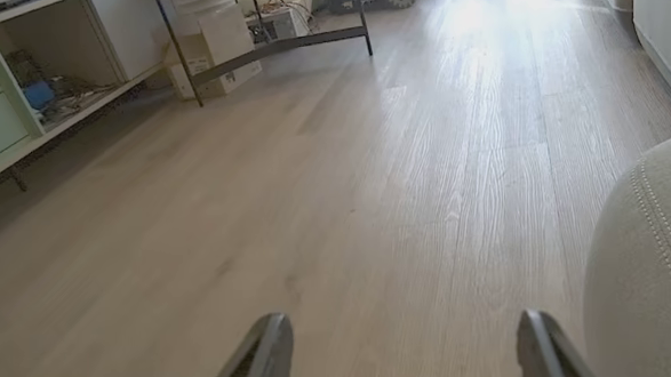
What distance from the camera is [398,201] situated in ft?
4.000

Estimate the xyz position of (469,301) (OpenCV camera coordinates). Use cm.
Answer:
(20.9, 17.7, 85.9)

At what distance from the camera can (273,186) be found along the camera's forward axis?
1.482 metres

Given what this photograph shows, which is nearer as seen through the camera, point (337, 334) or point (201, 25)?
point (337, 334)

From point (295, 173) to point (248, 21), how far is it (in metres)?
1.471

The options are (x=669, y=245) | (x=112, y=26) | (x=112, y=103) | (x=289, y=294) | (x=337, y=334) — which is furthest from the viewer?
(x=112, y=103)

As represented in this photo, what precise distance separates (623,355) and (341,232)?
848 millimetres

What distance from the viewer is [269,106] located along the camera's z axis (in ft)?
7.127

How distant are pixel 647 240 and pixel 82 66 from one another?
2319mm

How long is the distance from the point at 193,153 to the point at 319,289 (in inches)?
40.56

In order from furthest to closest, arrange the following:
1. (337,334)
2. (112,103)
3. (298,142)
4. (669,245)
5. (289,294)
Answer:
1. (112,103)
2. (298,142)
3. (289,294)
4. (337,334)
5. (669,245)

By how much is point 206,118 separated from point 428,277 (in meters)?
1.513

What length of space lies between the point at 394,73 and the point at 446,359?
1.489 metres

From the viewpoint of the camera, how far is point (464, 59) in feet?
6.637

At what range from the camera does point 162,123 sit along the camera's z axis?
2.362m

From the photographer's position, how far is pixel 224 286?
1118mm

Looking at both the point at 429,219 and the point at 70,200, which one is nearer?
the point at 429,219

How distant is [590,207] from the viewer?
38.87 inches

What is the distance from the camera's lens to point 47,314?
4.023ft

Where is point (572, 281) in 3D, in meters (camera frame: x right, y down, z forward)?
(0.360, 0.142, 0.824)

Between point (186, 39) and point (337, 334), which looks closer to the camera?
point (337, 334)

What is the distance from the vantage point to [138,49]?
2366 mm

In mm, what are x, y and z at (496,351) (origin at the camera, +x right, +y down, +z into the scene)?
(221, 224, 746)
